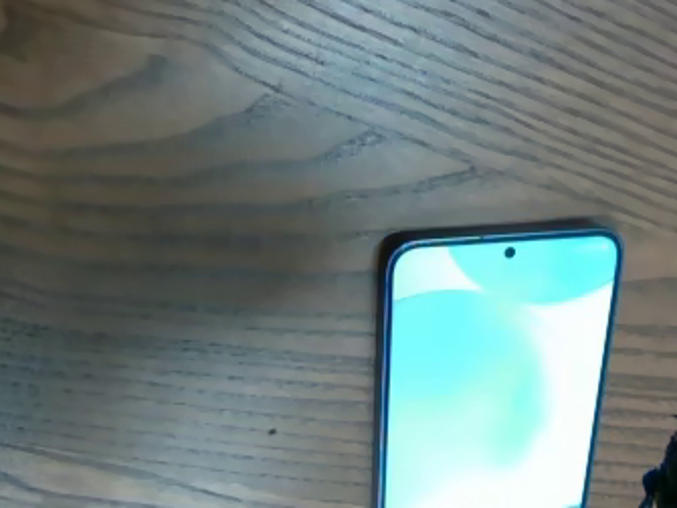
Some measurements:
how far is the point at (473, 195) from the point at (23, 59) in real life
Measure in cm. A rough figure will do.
13 centimeters
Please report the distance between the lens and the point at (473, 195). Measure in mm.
197 millimeters
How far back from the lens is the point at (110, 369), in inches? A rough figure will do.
7 inches
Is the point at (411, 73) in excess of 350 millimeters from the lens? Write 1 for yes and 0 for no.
0
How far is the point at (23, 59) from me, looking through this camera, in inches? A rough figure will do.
6 inches
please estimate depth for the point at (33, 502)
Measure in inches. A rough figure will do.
8 inches
